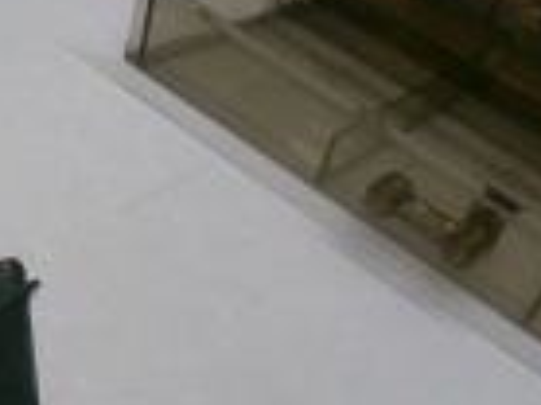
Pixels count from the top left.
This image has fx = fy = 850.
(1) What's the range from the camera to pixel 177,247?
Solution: That's 213 mm.
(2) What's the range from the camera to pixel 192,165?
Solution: That's 244 mm.
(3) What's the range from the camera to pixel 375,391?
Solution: That's 193 mm.
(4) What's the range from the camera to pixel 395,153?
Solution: That's 231 mm.
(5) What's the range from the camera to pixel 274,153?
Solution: That's 256 mm.
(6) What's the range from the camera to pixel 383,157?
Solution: That's 233 mm.
